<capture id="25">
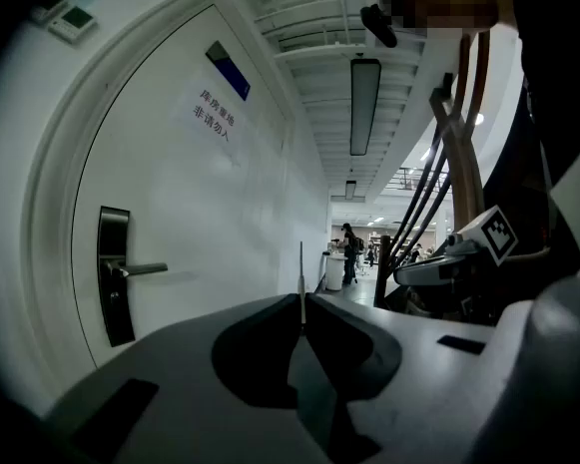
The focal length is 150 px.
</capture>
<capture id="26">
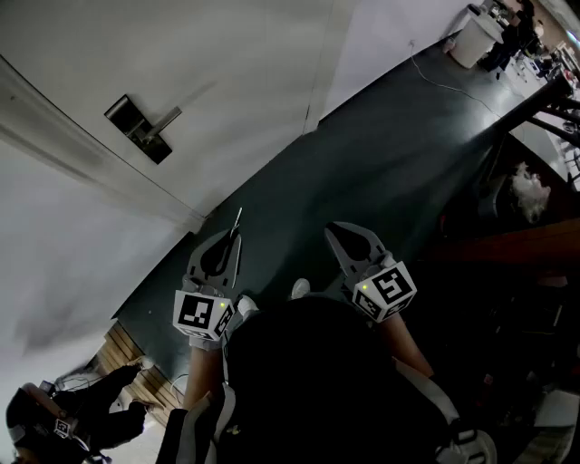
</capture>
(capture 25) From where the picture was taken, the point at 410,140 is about 134.9 cm away.
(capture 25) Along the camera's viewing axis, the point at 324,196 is 316.9 cm out.
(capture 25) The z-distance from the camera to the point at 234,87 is 48.6 cm.
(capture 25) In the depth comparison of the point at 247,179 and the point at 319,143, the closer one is the point at 247,179.
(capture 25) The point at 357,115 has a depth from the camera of 106.2 cm.
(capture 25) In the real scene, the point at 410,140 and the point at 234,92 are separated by 201.1 cm, point to point.
